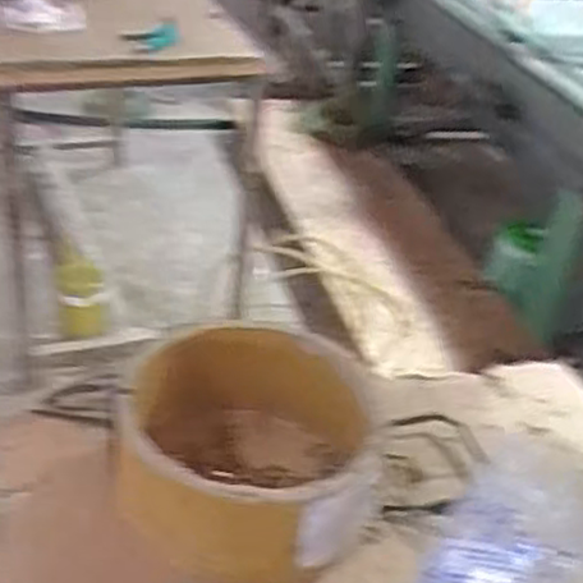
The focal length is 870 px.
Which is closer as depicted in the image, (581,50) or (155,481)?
(155,481)

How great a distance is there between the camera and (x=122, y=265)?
256.5cm

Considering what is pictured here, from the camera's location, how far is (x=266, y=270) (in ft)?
8.542

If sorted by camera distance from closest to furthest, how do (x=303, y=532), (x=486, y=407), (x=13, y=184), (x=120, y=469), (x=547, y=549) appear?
1. (x=547, y=549)
2. (x=303, y=532)
3. (x=120, y=469)
4. (x=486, y=407)
5. (x=13, y=184)

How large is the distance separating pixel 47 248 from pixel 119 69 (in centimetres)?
104.7

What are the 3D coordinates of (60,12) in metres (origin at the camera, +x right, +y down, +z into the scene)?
(-0.489, -0.591, 1.857)

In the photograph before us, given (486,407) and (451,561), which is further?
(486,407)

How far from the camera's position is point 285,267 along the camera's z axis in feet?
8.395

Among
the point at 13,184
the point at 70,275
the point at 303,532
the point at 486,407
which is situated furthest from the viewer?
the point at 13,184

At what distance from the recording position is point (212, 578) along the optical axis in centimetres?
68.1

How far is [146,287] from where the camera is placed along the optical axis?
2582mm

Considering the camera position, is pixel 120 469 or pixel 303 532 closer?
pixel 303 532

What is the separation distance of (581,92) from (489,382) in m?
1.934

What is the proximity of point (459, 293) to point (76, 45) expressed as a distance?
4.645 feet

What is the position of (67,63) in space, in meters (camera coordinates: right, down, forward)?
(-0.437, -0.444, 1.706)

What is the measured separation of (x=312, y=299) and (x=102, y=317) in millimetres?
681

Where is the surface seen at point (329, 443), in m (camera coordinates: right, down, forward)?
(0.037, 0.149, 0.856)

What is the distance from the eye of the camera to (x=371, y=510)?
0.750 m

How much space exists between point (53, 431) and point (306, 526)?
28.0cm

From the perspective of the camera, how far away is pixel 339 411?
0.843m

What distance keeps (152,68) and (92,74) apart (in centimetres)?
12.0

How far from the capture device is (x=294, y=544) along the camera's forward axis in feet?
2.172

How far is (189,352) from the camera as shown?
0.811 meters
